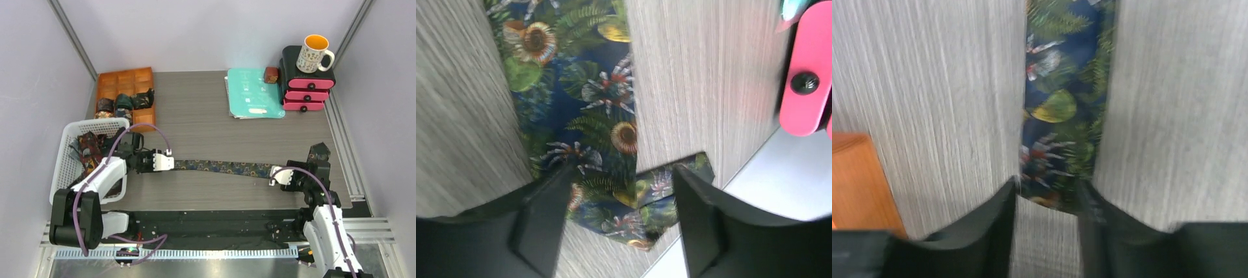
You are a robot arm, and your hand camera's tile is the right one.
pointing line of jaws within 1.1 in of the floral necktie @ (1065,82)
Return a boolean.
false
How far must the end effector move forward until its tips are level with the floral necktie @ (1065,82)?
approximately 2.7 cm
